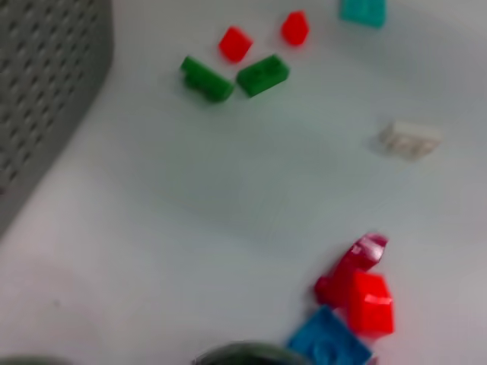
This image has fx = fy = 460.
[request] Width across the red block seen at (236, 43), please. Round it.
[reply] 0.02m
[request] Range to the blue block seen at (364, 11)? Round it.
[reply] 0.34m
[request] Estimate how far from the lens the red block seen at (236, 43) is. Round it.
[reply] 0.30m
